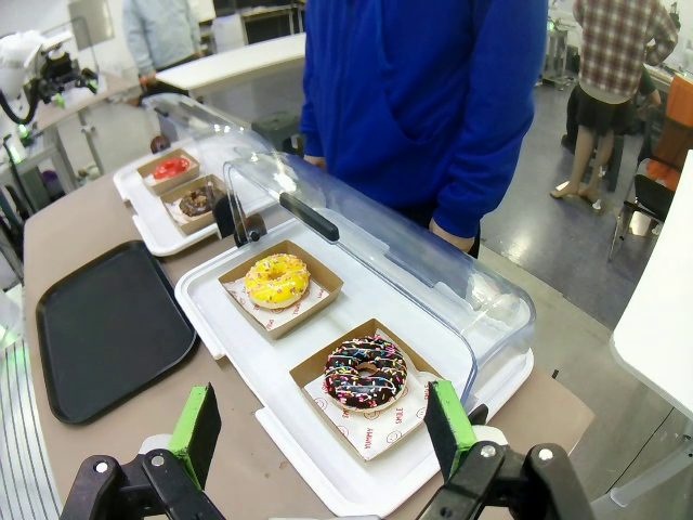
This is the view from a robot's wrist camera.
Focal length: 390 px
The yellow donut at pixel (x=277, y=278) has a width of 9.1 cm.
